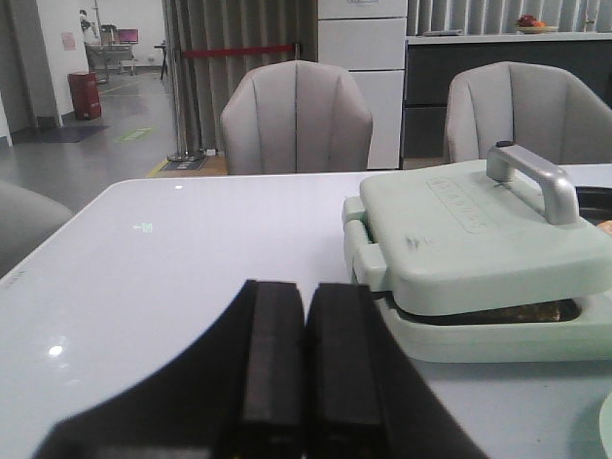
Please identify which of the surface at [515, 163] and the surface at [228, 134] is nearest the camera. The surface at [515, 163].
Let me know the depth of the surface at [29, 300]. 523 millimeters.
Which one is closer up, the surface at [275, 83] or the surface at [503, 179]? The surface at [503, 179].
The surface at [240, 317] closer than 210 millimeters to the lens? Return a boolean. True
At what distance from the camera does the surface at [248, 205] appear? 784 millimeters.
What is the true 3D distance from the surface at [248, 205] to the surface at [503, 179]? 427 millimeters.
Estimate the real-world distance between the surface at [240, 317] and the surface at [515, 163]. 393 millimeters.
